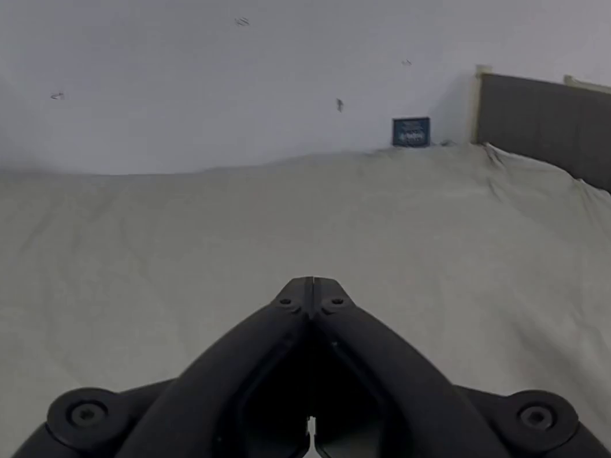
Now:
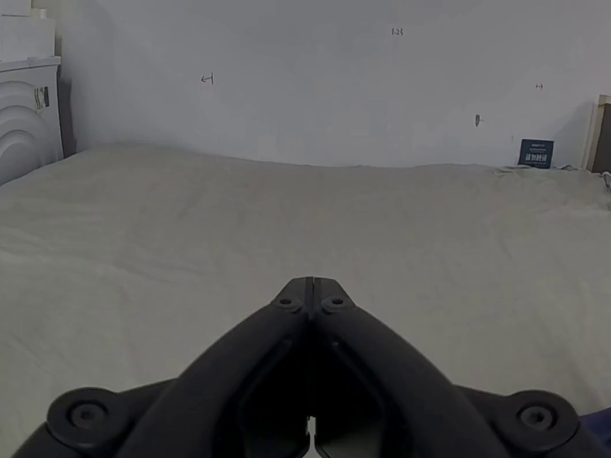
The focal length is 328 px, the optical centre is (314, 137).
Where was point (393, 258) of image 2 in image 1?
[217, 273]
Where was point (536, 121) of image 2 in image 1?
[406, 99]
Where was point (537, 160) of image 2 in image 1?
[412, 138]
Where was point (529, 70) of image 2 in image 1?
[393, 47]
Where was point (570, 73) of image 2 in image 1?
[441, 46]
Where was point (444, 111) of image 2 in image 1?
[301, 100]
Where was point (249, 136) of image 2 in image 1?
[104, 150]
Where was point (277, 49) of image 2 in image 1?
[120, 56]
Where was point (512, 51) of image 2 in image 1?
[372, 30]
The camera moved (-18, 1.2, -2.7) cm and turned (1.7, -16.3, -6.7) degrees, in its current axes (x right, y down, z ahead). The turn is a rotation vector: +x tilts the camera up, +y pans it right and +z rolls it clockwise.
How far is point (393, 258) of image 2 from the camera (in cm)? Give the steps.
In image 1: (217, 273)
Lens distortion: too large to triangulate
Depth by eye ≈ 54.1 cm
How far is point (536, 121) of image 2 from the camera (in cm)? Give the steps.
In image 1: (406, 99)
Lens distortion: too large to triangulate
Depth by eye ≈ 110.9 cm
